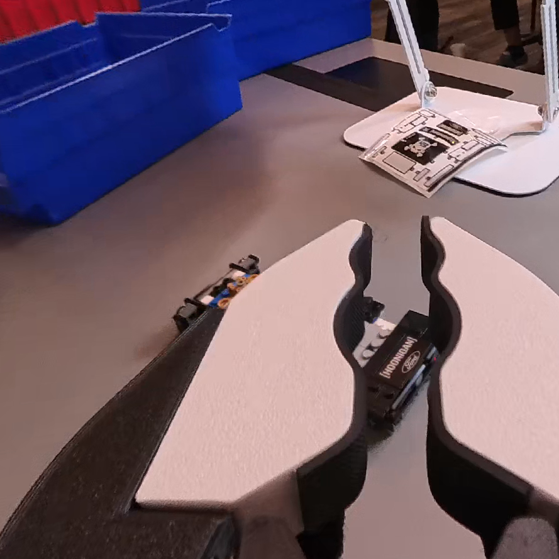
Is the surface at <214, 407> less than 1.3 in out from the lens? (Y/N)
N
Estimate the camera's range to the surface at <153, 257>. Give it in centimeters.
~41.8 cm
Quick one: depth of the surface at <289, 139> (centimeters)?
~53.6 cm
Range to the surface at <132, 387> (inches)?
~3.4 in
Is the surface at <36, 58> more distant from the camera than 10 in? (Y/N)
Y
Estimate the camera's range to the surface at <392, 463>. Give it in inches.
~9.2 in
